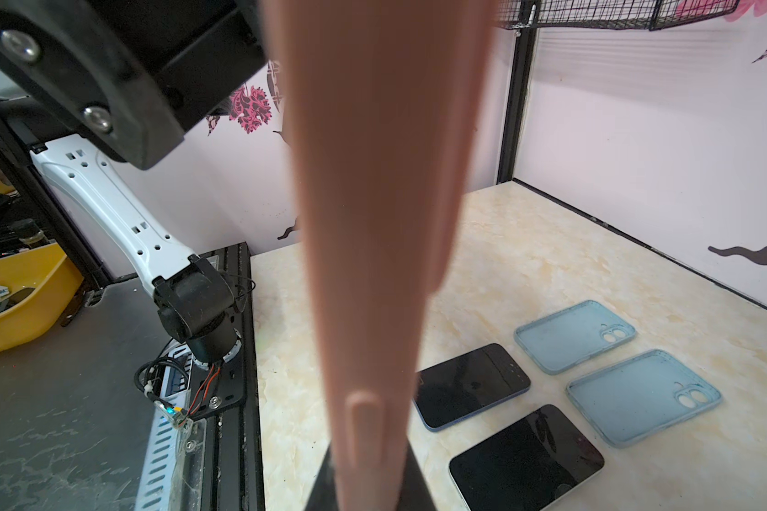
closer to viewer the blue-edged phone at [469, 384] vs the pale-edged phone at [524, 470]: the pale-edged phone
